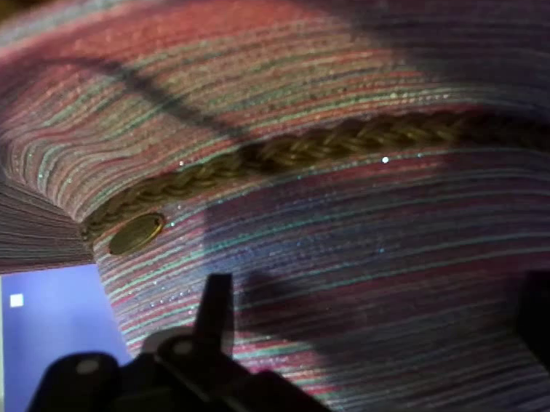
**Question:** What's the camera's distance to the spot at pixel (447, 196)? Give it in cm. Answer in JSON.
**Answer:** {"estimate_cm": 14.8}

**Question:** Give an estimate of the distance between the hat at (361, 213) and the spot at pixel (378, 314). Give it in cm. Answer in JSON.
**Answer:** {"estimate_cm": 2.9}

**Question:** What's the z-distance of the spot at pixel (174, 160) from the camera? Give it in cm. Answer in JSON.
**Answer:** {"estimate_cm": 15.2}

